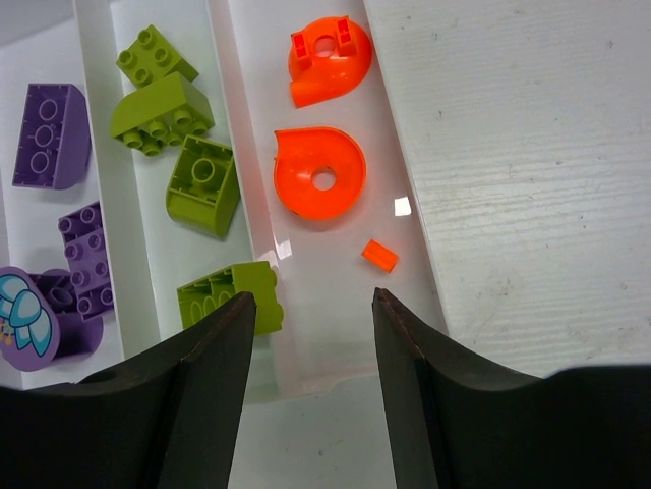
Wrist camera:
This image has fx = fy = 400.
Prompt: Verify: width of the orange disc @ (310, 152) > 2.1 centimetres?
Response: Yes

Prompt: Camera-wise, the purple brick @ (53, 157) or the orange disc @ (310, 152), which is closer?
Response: orange disc

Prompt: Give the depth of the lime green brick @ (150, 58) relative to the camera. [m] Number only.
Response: 0.226

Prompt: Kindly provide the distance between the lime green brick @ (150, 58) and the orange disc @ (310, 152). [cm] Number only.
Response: 11.1

